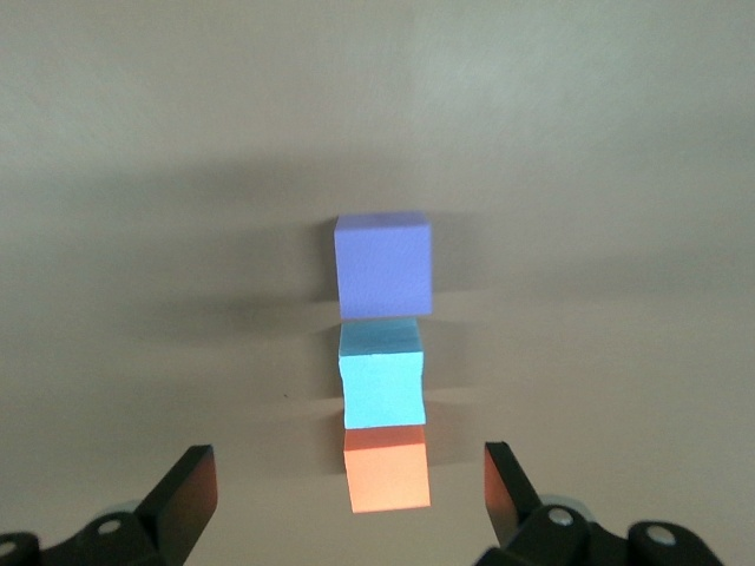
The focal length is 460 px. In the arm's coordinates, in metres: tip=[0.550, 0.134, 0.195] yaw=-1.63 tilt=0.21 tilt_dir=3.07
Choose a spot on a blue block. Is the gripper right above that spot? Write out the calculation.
Blue block: at (381, 356)
Going straight down, the gripper lands at: (361, 308)
Error right in the picture: about 0.013 m
Error up in the picture: about -0.036 m
Picture right, in the arm's axes = (cos(yaw), sin(yaw)) = (cos(-1.63), sin(-1.63)) = (-0.059, -0.998)
Picture up, in the arm's axes = (-sin(yaw), cos(yaw)) = (0.998, -0.059)
Move = error right * picture right + error up * picture up = 0.013 * (-0.059, -0.998) + (-0.036) * (0.998, -0.059) = (-0.037, -0.011) m
Target = tip + move = (0.550, 0.134) + (-0.037, -0.011) = (0.513, 0.123) m
Distance to move = sqrt((-0.037)^2 + (-0.011)^2) = 0.039 m
Lined up (within 0.02 m)? 0.039 >= 0.02, so no
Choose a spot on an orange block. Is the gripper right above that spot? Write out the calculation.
Orange block: at (386, 459)
Going straight down, the gripper lands at: (361, 308)
Error right in the picture: about 0.016 m
Error up in the picture: about -0.125 m
Picture right, in the arm's axes = (cos(yaw), sin(yaw)) = (cos(-1.63), sin(-1.63)) = (-0.059, -0.998)
Picture up, in the arm's axes = (-sin(yaw), cos(yaw)) = (0.998, -0.059)
Move = error right * picture right + error up * picture up = 0.016 * (-0.059, -0.998) + (-0.125) * (0.998, -0.059) = (-0.126, -0.009) m
Target = tip + move = (0.550, 0.134) + (-0.126, -0.009) = (0.424, 0.125) m
Distance to move = sqrt((-0.126)^2 + (-0.009)^2) = 0.126 m
Lined up (within 0.02 m)? 0.126 >= 0.02, so no
